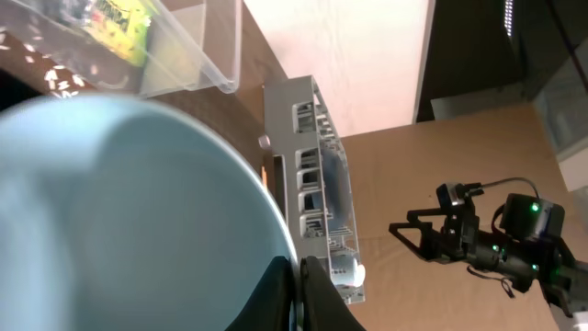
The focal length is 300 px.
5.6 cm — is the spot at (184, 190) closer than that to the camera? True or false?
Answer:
False.
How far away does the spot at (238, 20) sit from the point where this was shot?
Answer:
From the viewpoint of this photo, the spot at (238, 20) is 26.1 cm away.
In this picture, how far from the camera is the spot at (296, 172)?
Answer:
In camera coordinates, the spot at (296, 172) has a depth of 52.7 cm.
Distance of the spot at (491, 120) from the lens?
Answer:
The distance between the lens and the spot at (491, 120) is 106.6 cm.
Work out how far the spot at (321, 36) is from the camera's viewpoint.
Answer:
The spot at (321, 36) appears at a camera distance of 68.6 cm.
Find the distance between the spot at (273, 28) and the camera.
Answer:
From the look of it, the spot at (273, 28) is 64.8 cm from the camera.
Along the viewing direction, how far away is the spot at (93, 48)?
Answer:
The spot at (93, 48) sits 20.8 cm from the camera.
